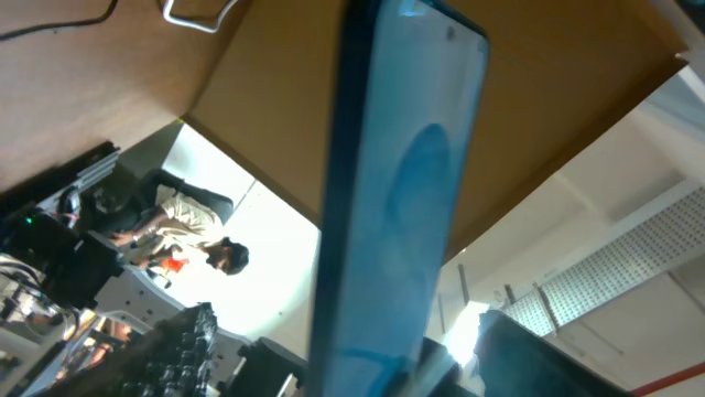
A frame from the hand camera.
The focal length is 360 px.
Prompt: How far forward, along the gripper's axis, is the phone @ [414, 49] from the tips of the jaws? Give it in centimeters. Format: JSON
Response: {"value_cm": 2.1}

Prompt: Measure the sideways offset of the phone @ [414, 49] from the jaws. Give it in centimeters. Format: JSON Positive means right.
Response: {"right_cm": 1.5}

